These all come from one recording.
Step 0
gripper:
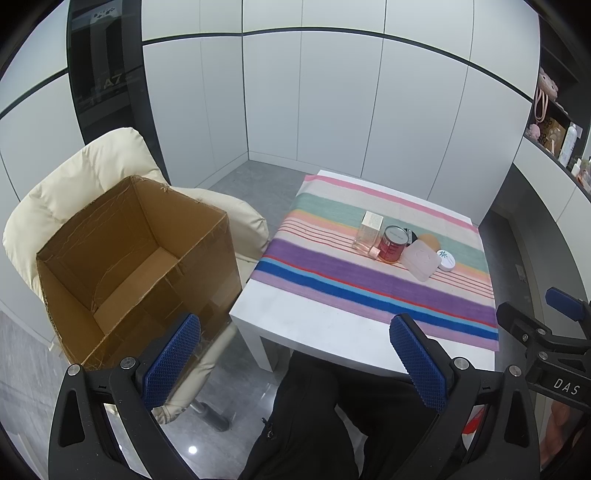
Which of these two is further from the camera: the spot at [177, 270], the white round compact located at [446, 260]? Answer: the white round compact located at [446, 260]
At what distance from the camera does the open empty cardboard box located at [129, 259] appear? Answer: 44.3 centimeters
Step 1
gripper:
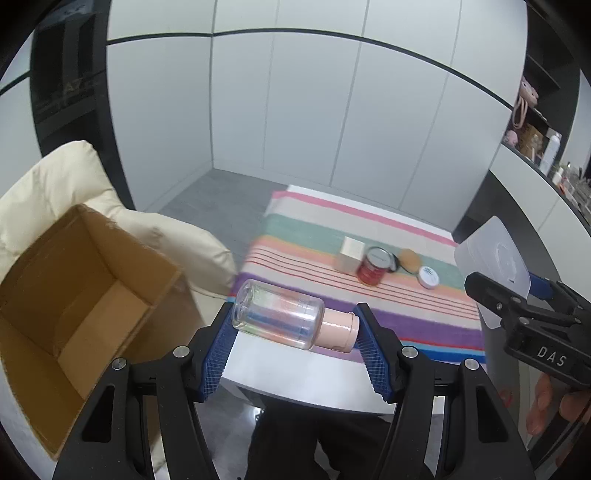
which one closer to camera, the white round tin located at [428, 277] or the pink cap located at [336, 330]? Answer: the pink cap
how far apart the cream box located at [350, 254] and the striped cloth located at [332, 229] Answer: 13.5 centimeters
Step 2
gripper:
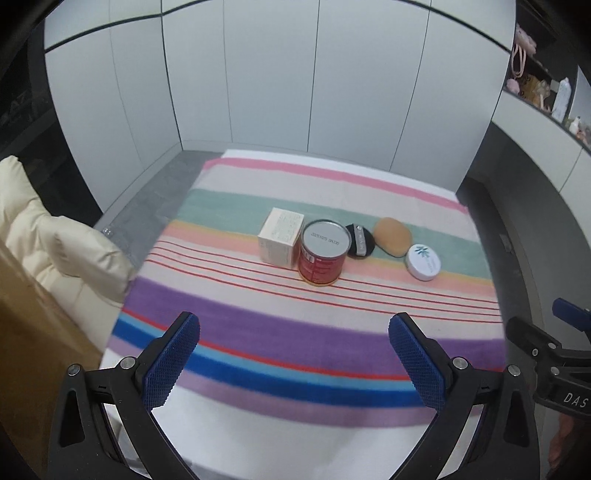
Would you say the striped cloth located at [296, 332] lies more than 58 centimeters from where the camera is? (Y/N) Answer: N
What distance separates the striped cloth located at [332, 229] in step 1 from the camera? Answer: 54.2 centimeters
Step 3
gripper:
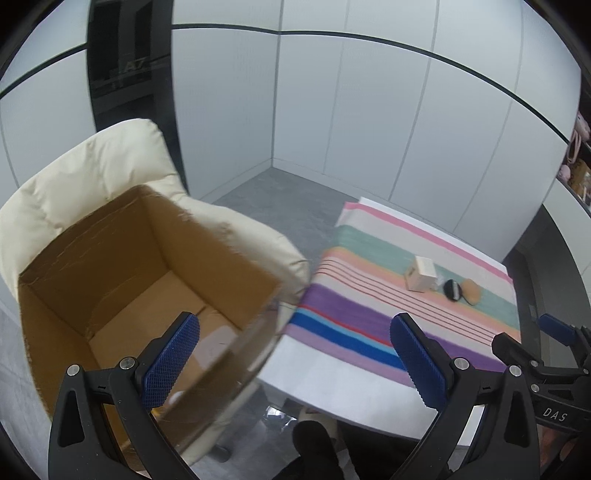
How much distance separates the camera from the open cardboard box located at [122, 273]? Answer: 33.8 centimeters
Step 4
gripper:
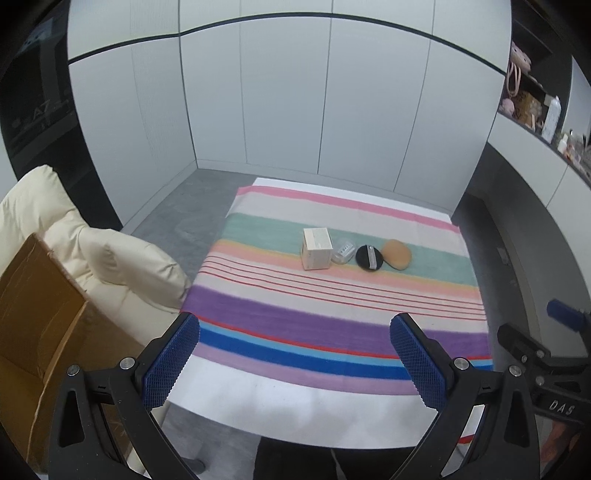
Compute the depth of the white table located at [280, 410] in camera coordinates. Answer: 24.1 centimeters
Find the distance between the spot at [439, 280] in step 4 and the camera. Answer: 38.2 centimeters
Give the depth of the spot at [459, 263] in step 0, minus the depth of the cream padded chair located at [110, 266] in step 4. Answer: 11.4 centimeters
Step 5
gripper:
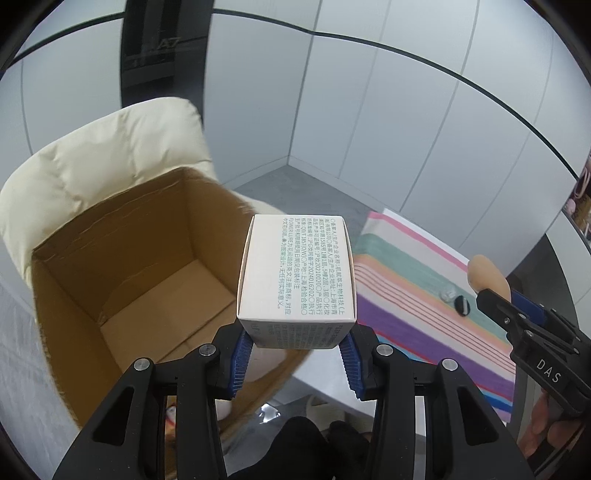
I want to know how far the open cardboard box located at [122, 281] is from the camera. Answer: 31.5 centimeters
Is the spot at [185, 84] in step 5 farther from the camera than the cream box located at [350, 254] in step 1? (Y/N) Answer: Y
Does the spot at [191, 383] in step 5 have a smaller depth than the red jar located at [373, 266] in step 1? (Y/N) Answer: Y
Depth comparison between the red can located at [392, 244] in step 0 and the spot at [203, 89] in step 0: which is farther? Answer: the spot at [203, 89] in step 0
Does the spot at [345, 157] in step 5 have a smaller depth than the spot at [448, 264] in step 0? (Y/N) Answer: N
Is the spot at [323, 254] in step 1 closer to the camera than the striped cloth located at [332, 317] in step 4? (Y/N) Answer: N
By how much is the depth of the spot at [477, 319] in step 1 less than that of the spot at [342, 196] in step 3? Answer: 105.3 centimeters
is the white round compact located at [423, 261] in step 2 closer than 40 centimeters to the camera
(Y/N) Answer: Y
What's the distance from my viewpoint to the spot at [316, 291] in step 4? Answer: 36.4 centimeters
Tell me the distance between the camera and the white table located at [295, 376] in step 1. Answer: 30.5 centimeters
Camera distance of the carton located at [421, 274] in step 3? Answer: 37.7 centimeters
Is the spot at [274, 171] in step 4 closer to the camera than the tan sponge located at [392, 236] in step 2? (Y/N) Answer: N
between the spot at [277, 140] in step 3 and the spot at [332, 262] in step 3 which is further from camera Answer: the spot at [277, 140] in step 3
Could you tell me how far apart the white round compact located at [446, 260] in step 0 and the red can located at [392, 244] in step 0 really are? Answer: 16.4 centimeters
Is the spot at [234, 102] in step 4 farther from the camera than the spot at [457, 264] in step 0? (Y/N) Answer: Y
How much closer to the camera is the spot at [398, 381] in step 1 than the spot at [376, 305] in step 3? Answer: 32.5 centimeters
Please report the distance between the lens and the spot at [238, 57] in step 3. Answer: 84.8 centimeters
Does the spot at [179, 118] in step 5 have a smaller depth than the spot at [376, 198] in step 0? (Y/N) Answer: Y
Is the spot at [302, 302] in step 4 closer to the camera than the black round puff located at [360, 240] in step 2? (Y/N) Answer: N
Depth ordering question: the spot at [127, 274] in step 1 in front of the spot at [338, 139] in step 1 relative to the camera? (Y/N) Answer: Y
